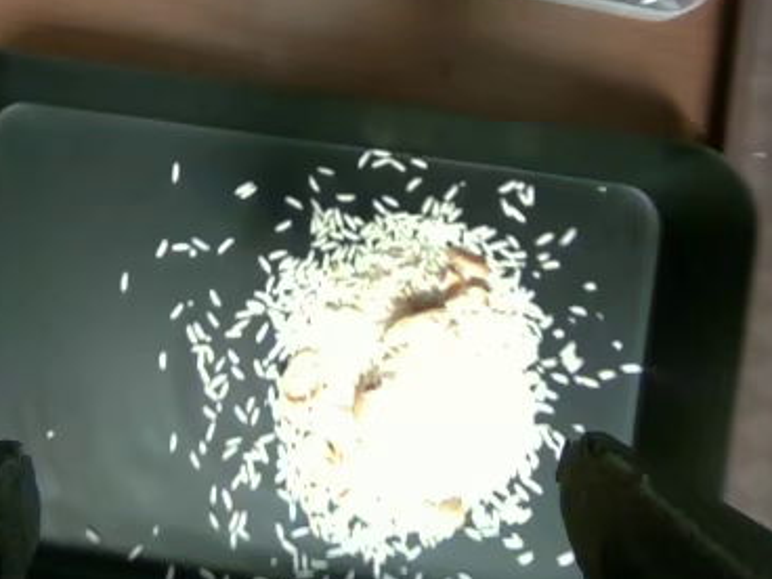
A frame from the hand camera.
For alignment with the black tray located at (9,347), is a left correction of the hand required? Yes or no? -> yes
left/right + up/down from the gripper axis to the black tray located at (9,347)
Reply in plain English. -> To center the black tray located at (9,347) on the tool axis, the gripper moves 10.4 cm left and 7.6 cm down.
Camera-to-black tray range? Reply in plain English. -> The black tray lies at roughly 25.0 cm from the camera.
